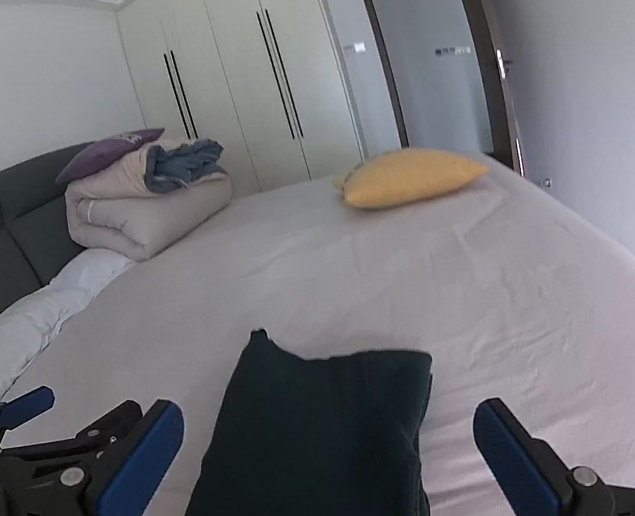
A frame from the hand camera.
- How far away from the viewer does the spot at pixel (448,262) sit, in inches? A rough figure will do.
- 23 inches.
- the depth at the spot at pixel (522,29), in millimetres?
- Maybe 1745 millimetres.
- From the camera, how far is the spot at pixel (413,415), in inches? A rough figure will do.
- 12 inches, roughly.
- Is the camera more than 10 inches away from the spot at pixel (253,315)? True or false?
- True.
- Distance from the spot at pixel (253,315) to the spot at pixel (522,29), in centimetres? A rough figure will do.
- Looks like 253 centimetres.
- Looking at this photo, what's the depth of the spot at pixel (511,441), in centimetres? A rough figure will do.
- That's 8 centimetres.
